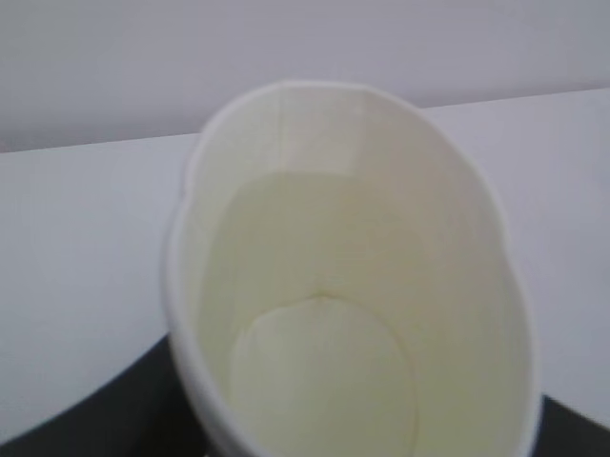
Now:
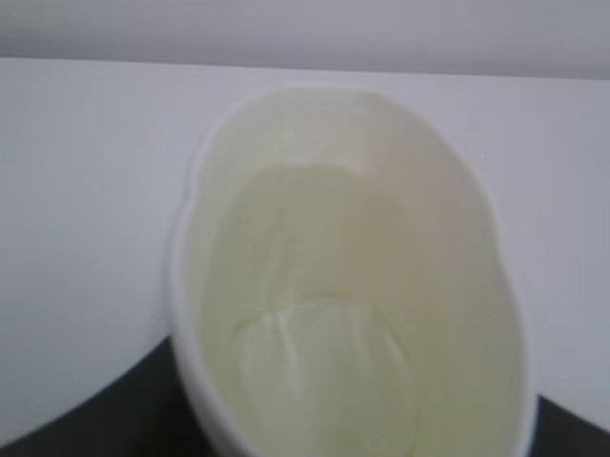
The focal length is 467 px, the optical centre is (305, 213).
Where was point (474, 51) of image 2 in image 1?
[197, 110]
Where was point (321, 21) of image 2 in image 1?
[17, 102]
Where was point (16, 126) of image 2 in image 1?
out of view
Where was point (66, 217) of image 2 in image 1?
out of view
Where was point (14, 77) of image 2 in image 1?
out of view
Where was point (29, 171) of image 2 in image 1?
out of view
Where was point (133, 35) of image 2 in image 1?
out of view
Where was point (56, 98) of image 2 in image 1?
out of view
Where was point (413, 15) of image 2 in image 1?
[118, 86]
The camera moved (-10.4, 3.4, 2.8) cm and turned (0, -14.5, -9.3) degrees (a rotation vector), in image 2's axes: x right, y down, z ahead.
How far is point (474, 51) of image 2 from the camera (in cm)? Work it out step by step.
Match in image 1: (197, 110)
Lens distortion: small
Corrected for the turn = (197, 110) rotated by (0, 14.5, 9.3) degrees = (334, 106)
Shift in x = 334 − 474 = -140 px
Pixels from centre = 334 − 305 = 29 px
Depth = (focal length × move right − pixels from centre × move ahead) ÷ shift = (467 × (-10.4) − 29 × 2.8) ÷ (-140) = (-4856.8 − 81.2) ÷ (-140) = -4938 ÷ (-140) = 35.3 cm
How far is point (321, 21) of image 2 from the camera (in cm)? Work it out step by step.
Match in image 1: (17, 102)
Lens distortion: small
Corrected for the turn = (17, 102) rotated by (0, 14.5, 9.3) degrees = (179, 82)
Shift in x = 179 − 321 = -142 px
Pixels from centre = 179 − 305 = -126 px
Depth = (focal length × move right − pixels from centre × move ahead) ÷ shift = (467 × (-10.4) − (-126) × 2.8) ÷ (-142) = (-4856.8 − (-352.8)) ÷ (-142) = -4504 ÷ (-142) = 31.7 cm
